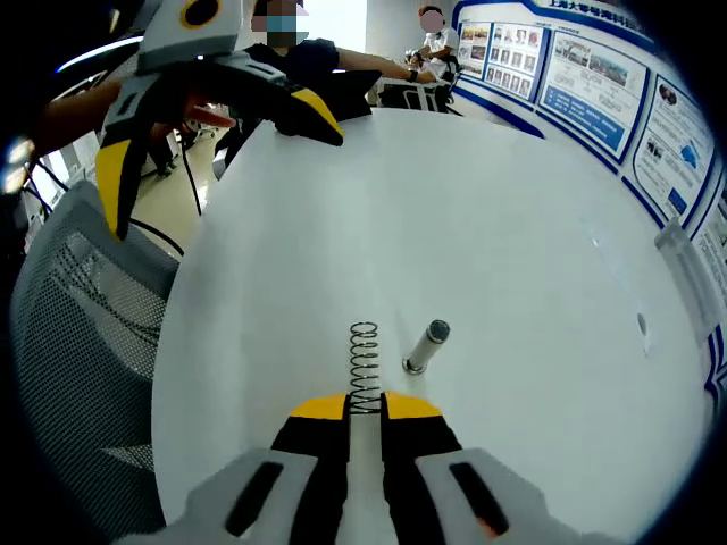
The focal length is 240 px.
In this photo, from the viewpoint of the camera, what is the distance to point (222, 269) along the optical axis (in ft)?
0.652

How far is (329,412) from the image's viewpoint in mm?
88

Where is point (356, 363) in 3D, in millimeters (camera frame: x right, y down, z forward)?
(-8, 57, 158)

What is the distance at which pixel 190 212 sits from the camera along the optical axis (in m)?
1.490

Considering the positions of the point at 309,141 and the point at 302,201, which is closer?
the point at 302,201

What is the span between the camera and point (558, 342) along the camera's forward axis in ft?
0.544

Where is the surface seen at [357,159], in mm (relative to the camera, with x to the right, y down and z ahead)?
(-16, -180, 324)

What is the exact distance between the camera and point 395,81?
1417mm

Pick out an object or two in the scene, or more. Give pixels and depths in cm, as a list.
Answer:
- coiled spring (364, 363): 15.8 cm

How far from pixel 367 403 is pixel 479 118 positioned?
12.775ft

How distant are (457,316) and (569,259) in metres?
0.205

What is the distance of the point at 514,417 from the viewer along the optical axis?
0.433 feet

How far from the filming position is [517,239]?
0.240 metres

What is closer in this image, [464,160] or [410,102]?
[464,160]

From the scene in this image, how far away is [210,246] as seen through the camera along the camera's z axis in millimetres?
216

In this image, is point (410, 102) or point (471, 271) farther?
point (410, 102)

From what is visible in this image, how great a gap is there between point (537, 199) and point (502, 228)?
150mm

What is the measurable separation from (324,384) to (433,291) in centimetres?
11.3
